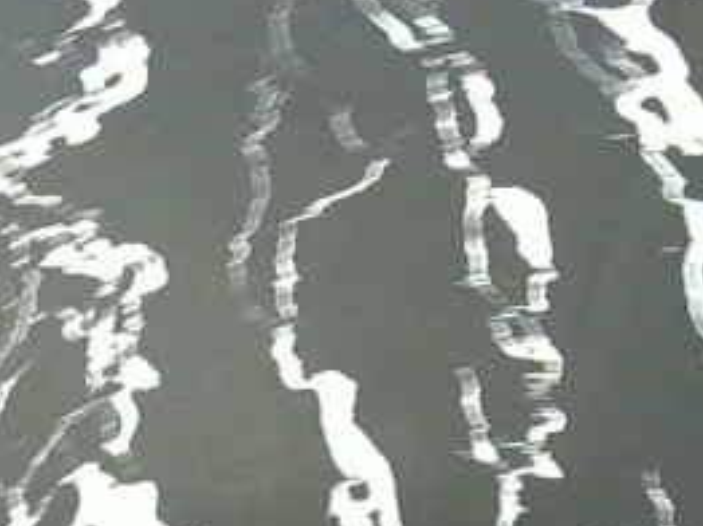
viewer distance to the surface at (280, 449):
23.9 cm
the surface at (658, 304) depth (from camera):
26.4 cm
camera depth of the surface at (597, 97):
30.6 cm
estimated depth of the surface at (366, 433):
24.2 cm
